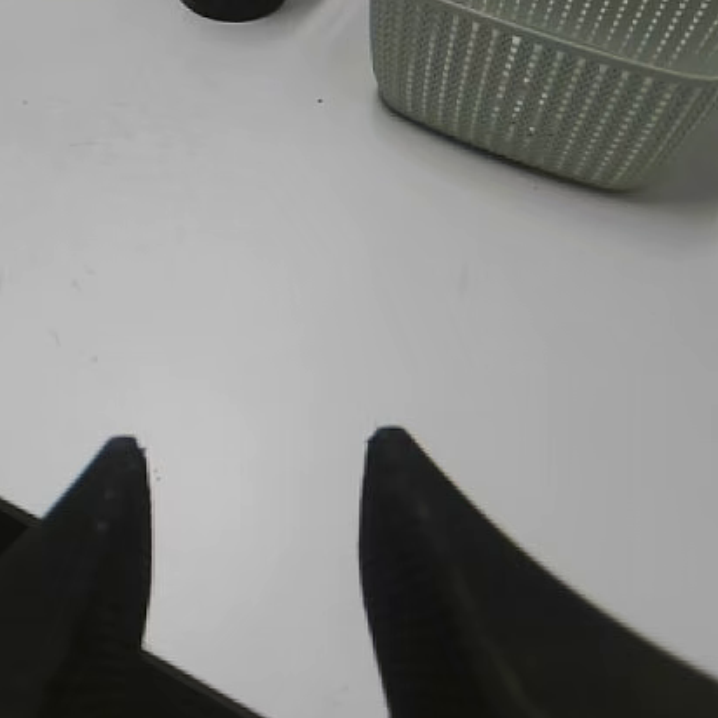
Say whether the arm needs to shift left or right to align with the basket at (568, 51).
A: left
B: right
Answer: B
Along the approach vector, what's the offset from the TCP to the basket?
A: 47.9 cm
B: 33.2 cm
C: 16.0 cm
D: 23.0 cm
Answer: B
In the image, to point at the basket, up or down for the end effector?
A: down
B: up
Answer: B
